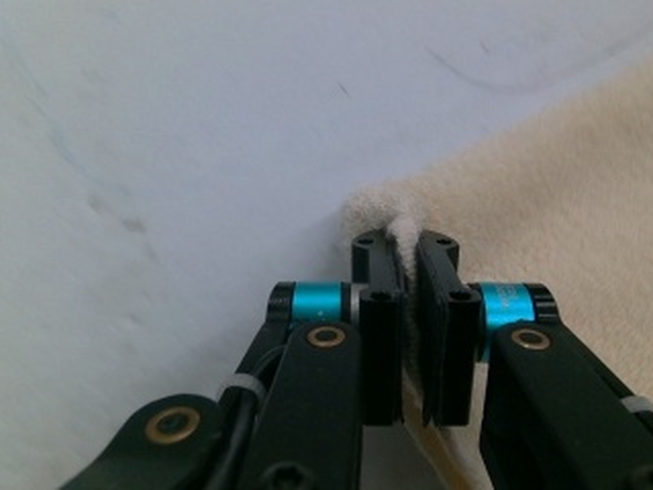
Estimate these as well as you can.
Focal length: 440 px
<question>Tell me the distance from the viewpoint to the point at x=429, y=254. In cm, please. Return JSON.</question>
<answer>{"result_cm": 9.3}</answer>
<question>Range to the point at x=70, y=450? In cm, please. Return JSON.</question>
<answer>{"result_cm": 10.0}</answer>
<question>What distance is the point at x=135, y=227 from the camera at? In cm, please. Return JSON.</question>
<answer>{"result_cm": 12.8}</answer>
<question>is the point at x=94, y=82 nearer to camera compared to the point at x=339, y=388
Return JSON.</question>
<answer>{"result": false}</answer>
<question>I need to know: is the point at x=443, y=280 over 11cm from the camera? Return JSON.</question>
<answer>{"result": false}</answer>
